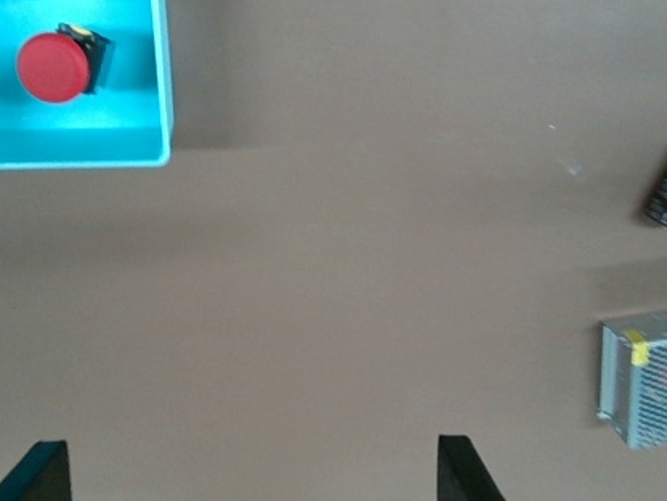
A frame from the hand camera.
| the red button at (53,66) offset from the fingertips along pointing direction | 18.8 centimeters |
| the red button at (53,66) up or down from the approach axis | Up |
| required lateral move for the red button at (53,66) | Left |
